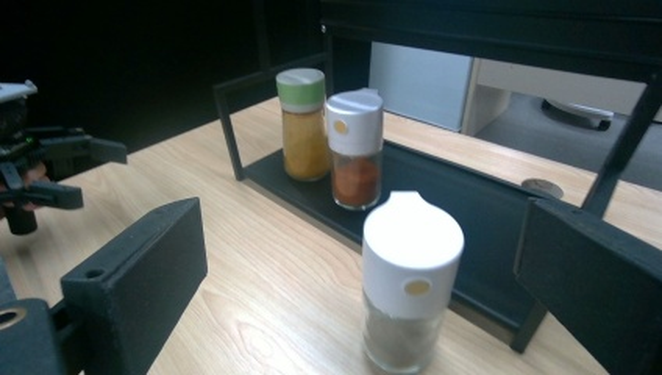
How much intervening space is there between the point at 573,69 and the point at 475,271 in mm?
210

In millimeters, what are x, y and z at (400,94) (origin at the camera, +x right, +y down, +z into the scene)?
(400, -534, 1948)

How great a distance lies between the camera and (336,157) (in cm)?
37.0

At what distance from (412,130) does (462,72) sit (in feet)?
4.007

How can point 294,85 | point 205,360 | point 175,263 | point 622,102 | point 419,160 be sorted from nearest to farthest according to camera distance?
1. point 175,263
2. point 205,360
3. point 294,85
4. point 419,160
5. point 622,102

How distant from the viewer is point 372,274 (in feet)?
0.680

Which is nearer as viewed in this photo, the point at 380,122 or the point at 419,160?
the point at 380,122

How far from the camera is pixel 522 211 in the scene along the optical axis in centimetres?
40.3

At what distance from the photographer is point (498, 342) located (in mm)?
284

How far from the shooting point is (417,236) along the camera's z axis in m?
0.203

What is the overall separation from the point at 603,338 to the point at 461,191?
0.388 m

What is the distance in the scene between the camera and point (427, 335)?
23.2cm

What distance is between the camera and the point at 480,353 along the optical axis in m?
0.274

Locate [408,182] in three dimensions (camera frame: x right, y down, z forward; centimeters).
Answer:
(10.6, -0.8, 46.4)

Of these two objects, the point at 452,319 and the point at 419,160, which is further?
the point at 419,160

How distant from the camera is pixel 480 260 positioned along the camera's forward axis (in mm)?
344

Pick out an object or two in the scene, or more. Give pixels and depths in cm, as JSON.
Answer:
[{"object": "shaker", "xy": [409, 282], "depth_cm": 19.3}]

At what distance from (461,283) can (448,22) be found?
0.917ft
